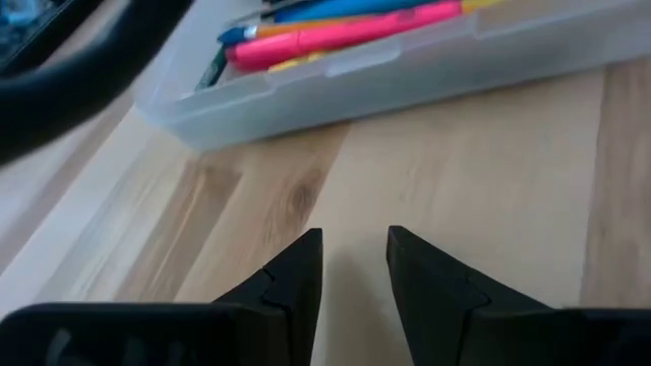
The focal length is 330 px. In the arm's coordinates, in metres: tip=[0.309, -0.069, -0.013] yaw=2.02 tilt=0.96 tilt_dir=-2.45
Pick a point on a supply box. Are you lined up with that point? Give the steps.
Supply box: at (527, 40)
Spot straight below the gripper: (361, 247)
Error right in the image ~ 0.064 m
Error up in the image ~ 0.051 m
Image right, in the arm's axes = (cos(yaw), sin(yaw)) = (cos(2.02), sin(2.02)) = (-0.434, 0.901)
Image up, in the arm's axes = (-sin(yaw), cos(yaw)) = (-0.901, -0.434)
Move = error right * image right + error up * image up = 0.064 * (-0.434, 0.901) + 0.051 * (-0.901, -0.434) = (-0.074, 0.036) m
Target = tip + move = (0.309, -0.069) + (-0.074, 0.036) = (0.235, -0.033) m
Distance to move = sqrt((-0.074)**2 + 0.036**2) = 0.082 m
Lined up (within 0.02 m)? 0.082 >= 0.02, so no
